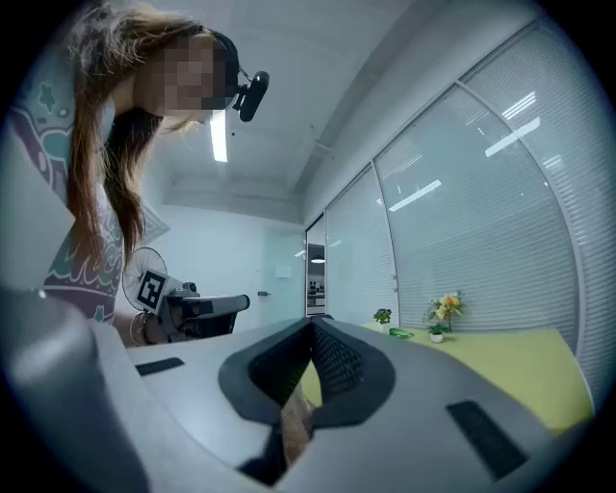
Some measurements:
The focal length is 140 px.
Looking at this photo, what's the depth of the point at (x=307, y=143) in feet? Tell me briefly.
Looks like 6.8 ft.
Please give distance of the point at (x=279, y=224) from the point at (x=307, y=143). (in feet) Tell me briefly.
About 5.2 ft apart.
How much extra distance from the camera does the point at (x=198, y=296) have compared with the point at (x=189, y=328) in feet? Tell me briefly.
Approximately 0.2 ft.
Less than 3 ft from the camera: is that where the point at (x=336, y=246) is? Reply YES or NO.
NO
The point at (x=279, y=224) — depth in feet? Tell me briefly.
The depth is 9.4 ft.
The point at (x=242, y=227) — depth in feet? Tell me briefly.
Maybe 8.4 ft.
Estimate how far the point at (x=336, y=246) lies from the point at (x=438, y=234) in the physical scene. (in feet) Tell me briefly.
That's roughly 3.9 ft.
Need depth of the point at (x=438, y=234) from the camera. (in feet) Tell me briefly.
2.3 ft or so.
